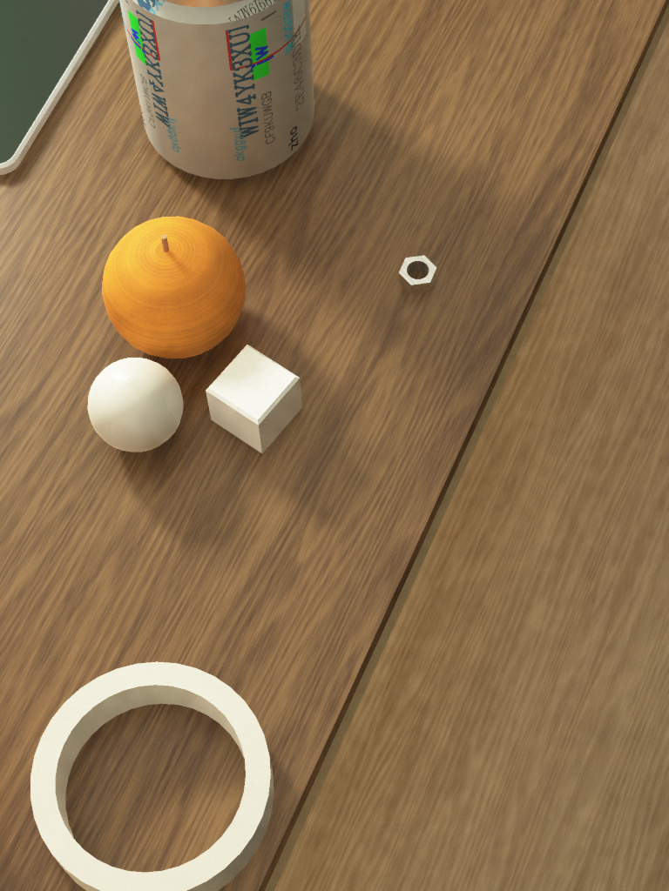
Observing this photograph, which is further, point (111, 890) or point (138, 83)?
point (138, 83)

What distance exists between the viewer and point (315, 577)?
684mm

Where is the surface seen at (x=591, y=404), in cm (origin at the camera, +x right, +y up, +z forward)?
(24.1, 3.9, 145.9)

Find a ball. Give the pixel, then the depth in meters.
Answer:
[135,405], 0.681 meters

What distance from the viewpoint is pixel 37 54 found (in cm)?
81.8

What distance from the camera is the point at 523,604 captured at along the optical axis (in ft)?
4.48

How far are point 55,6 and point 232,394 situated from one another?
275 millimetres

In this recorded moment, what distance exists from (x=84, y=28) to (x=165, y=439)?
0.26 meters

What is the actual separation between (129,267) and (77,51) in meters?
0.18

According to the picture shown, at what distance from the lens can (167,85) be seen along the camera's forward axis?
28.64 inches

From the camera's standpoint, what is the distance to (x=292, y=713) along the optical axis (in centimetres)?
65.5

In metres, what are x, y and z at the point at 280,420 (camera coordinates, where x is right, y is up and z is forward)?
(-0.025, 0.011, 0.707)

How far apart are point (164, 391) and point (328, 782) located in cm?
68.4

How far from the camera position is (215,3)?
26.65 inches

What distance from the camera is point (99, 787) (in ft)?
2.11

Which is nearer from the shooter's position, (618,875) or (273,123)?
(273,123)

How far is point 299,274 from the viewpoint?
75.9 cm

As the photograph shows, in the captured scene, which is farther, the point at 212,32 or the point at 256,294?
the point at 256,294
